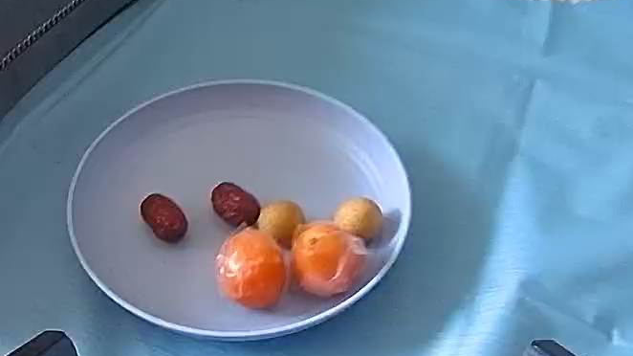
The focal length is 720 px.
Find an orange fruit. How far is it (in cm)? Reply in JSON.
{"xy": [250, 261], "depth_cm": 36.7}
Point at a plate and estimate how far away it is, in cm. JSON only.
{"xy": [282, 141], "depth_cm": 46.1}
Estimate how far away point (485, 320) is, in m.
0.370
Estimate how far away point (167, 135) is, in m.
0.459
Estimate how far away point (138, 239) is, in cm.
40.6
